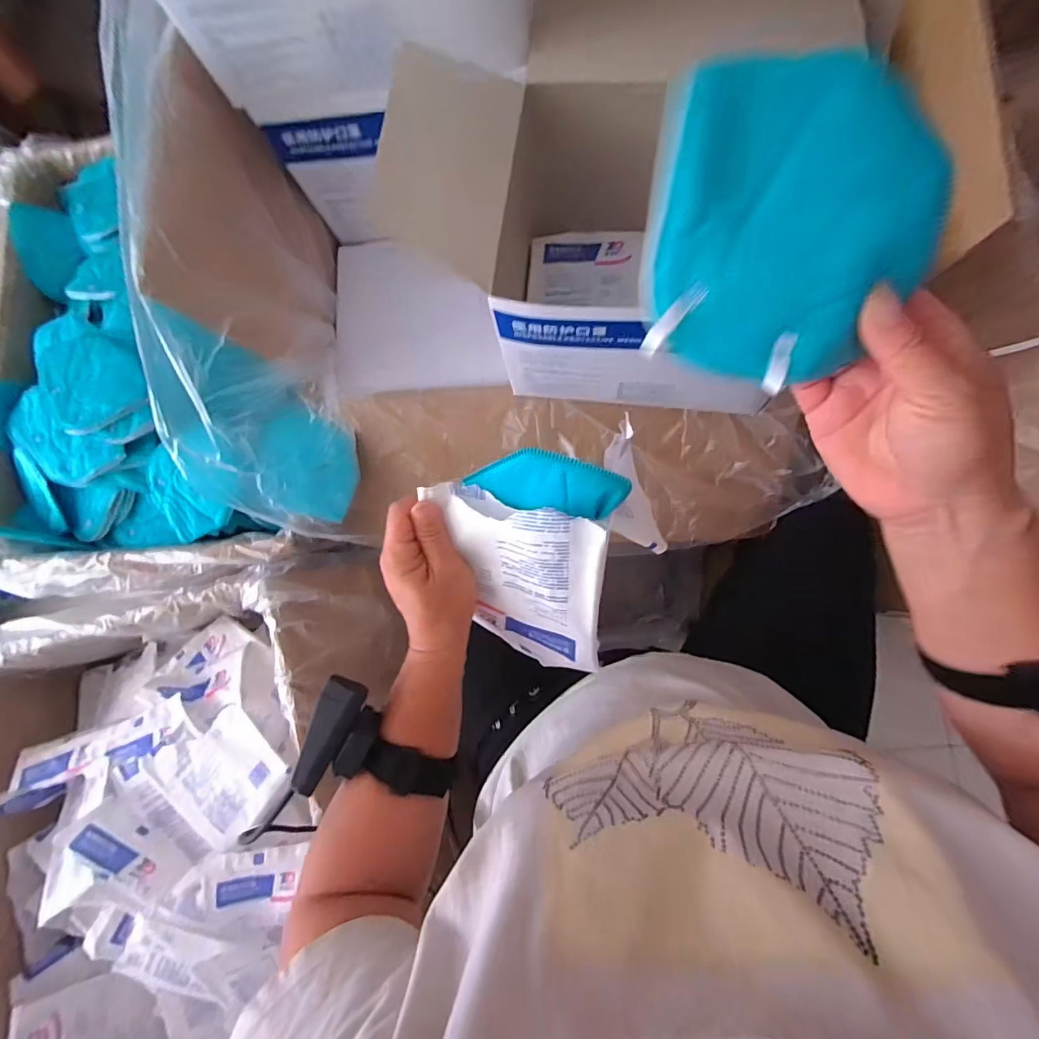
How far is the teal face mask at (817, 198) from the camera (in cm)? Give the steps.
Opposite edges: (774, 54), (774, 392)
Physical span ≈ 13.3 cm
Span in pixels = 392 - 54 = 338 px
Focal length ≈ 470 px
Depth = focal length × physical span / span in pixels = 470 × 13.3 / 338 = 18.5 cm
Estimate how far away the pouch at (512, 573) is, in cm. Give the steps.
Opposite edges: (419, 489), (595, 670)
Physical span ≈ 18.0 cm
Span in pixels = √((595 - 419)² + (670 - 489)²) = 252 px
Depth = focal length × physical span / span in pixels = 470 × 18.0 / 252 = 33.6 cm
